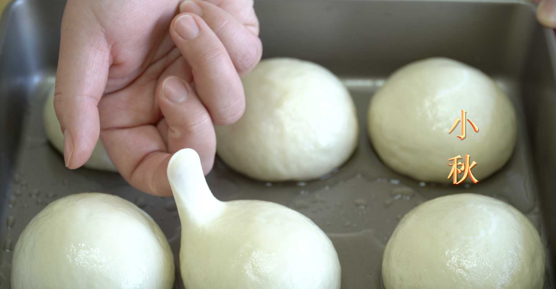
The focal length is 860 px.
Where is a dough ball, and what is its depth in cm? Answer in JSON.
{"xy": [432, 117], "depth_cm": 38.0}
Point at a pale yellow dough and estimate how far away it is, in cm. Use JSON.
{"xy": [246, 238], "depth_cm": 32.0}
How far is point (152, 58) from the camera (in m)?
0.362
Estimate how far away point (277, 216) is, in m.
0.335
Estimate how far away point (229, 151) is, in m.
0.389
